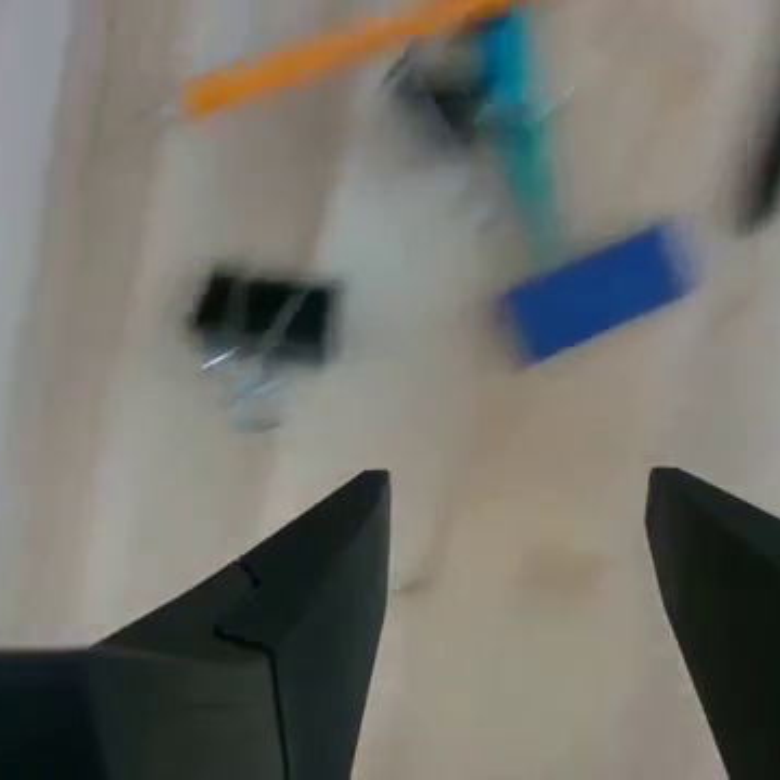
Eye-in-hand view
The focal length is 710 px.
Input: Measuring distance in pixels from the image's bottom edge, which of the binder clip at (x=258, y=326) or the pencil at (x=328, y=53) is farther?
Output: the pencil
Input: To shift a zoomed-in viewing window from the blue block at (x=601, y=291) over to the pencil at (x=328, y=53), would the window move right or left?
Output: left
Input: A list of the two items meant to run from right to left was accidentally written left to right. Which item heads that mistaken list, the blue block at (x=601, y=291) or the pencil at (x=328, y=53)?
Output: the pencil
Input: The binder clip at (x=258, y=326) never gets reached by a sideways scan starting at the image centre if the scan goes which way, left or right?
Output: right
